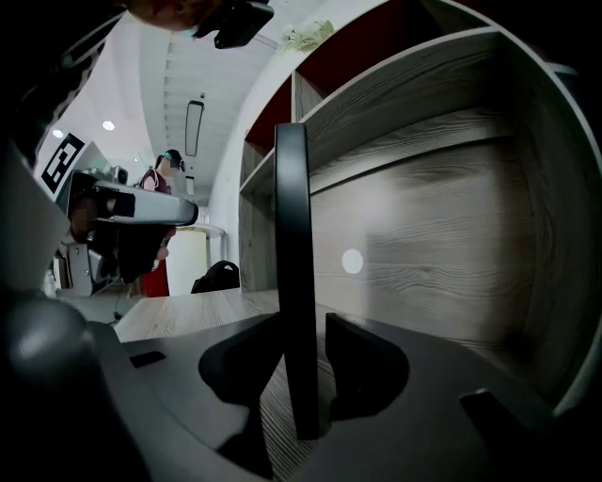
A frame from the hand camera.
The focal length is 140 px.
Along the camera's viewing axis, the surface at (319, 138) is twenty-two centimetres out.
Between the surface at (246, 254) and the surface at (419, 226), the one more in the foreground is the surface at (419, 226).
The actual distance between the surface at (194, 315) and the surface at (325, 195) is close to forty-two centimetres.
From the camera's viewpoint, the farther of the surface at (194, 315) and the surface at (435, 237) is the surface at (194, 315).
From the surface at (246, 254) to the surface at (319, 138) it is forty centimetres.
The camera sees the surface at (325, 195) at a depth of thirty-three centimetres.
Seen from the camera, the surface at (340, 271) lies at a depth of thirty centimetres.
